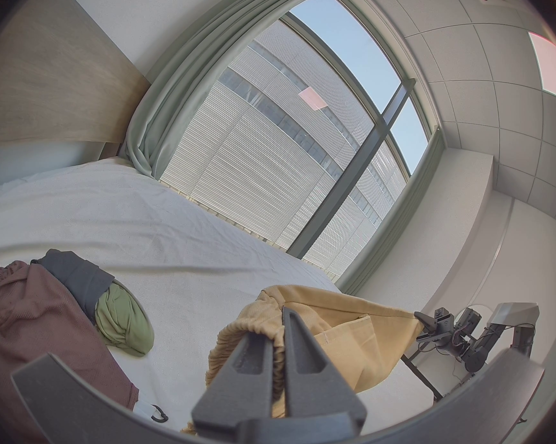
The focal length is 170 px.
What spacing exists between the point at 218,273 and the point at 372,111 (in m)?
1.96

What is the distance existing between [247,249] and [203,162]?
68.1 cm

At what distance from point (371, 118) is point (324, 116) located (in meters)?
0.65

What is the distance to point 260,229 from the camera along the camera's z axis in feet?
4.74

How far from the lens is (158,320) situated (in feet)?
0.85

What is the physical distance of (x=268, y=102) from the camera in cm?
107.2

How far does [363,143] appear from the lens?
1.53 metres

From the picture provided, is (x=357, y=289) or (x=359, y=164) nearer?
(x=359, y=164)

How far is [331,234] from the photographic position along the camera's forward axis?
1652 mm

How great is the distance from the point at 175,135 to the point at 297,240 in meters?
1.33

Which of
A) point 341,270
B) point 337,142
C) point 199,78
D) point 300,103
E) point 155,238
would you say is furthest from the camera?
point 341,270

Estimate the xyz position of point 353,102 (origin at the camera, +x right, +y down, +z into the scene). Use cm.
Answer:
(74.7, -117.5, 133.2)

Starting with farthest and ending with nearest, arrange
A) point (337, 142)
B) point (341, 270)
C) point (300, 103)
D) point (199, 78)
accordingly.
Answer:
point (341, 270)
point (337, 142)
point (300, 103)
point (199, 78)

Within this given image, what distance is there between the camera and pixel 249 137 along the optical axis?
1.13 meters

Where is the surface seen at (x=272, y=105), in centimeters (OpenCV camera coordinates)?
(-3.9, -87.6, 109.2)

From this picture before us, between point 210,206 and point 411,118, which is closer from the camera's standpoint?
point 210,206

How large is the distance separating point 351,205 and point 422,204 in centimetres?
124.4

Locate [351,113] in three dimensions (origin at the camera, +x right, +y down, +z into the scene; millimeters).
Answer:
(722, -1055, 1369)

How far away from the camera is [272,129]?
116.5 centimetres

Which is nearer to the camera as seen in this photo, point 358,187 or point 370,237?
point 358,187

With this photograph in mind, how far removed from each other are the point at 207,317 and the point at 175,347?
0.400 feet

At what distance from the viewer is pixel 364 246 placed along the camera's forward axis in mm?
1922

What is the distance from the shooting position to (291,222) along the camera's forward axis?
154.6cm
